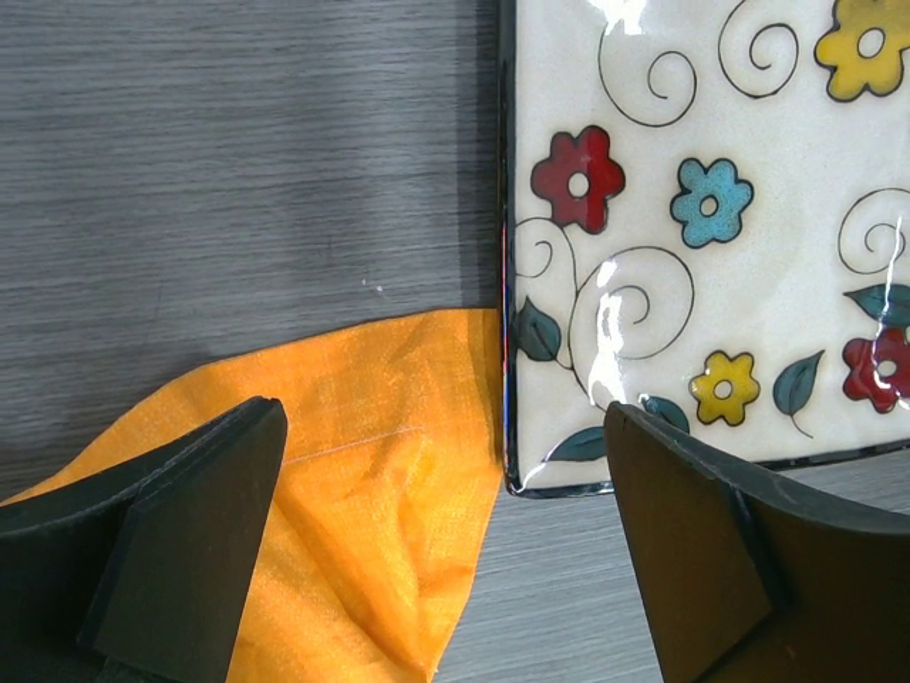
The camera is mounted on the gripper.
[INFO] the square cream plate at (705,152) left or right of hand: right
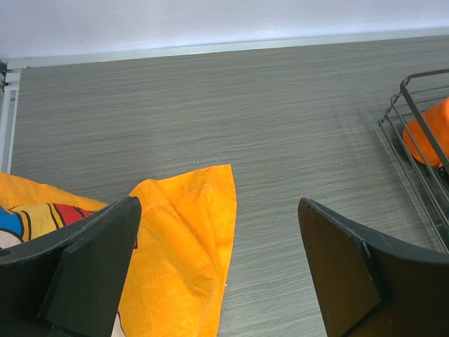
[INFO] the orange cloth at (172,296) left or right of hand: left
